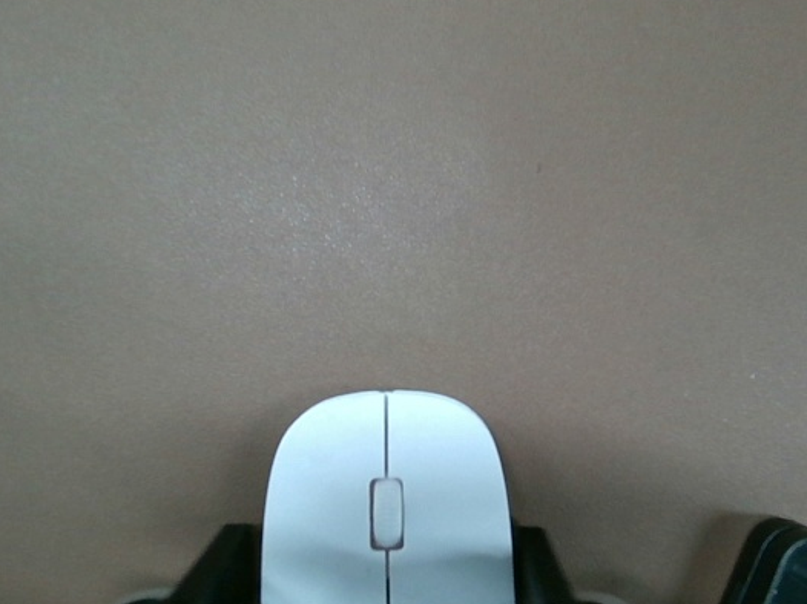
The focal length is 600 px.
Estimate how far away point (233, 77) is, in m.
0.15
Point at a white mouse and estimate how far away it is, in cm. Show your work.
Pixel: (390, 574)
Opposite edges: (263, 539), (510, 539)
Size in pixels = 510 - 263 = 247 px
Physical size ≈ 5.7 cm
Distance = focal length × physical size / size in pixels = 600 × 5.7 / 247 = 13.8 cm
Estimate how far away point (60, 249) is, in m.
0.15
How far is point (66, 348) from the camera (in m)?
0.15
